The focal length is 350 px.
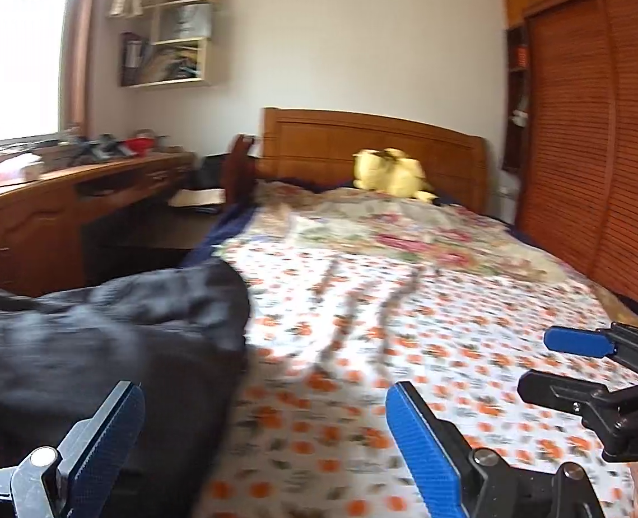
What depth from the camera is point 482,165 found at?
1.864 m

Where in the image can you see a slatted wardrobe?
(609, 145)

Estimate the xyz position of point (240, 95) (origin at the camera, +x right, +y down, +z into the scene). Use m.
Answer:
(-0.403, -0.934, 1.760)

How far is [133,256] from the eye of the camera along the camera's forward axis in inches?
44.09

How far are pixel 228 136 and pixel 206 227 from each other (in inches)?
30.73

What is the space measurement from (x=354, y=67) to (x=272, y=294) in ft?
5.240

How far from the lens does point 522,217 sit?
5.400 feet

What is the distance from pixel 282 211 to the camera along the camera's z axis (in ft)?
4.398

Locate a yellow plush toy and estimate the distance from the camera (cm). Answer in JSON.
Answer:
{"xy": [391, 173], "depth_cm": 167.6}

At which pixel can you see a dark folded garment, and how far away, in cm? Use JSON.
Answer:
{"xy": [71, 358], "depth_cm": 15.6}

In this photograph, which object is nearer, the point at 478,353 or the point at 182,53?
the point at 478,353

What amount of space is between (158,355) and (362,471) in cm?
22.0

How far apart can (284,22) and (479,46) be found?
114.4 cm

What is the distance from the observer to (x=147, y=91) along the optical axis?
1.691 metres

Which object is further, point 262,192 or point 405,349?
point 262,192

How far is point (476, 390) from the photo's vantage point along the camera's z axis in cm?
42.8

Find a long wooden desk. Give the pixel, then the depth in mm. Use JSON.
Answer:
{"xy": [10, 223], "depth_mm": 553}

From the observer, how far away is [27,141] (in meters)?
0.965

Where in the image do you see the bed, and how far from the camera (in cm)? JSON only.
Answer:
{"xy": [413, 324], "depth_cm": 60.3}

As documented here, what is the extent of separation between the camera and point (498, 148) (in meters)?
1.872

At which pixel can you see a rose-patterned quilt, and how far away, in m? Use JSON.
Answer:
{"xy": [419, 234], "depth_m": 1.260}

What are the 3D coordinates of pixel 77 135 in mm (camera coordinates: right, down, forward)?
(-1117, -644, 1284)

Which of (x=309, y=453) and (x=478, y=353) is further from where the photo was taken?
(x=478, y=353)
